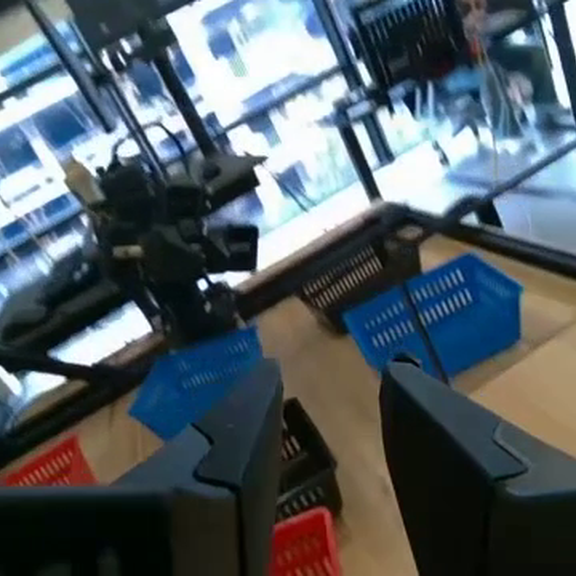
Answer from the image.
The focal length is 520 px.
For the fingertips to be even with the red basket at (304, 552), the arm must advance 6.6 inches.
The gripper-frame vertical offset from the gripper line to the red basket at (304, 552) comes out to 9.1 inches down.
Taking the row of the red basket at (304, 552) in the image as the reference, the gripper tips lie above it.
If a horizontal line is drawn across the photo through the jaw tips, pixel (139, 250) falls above it.
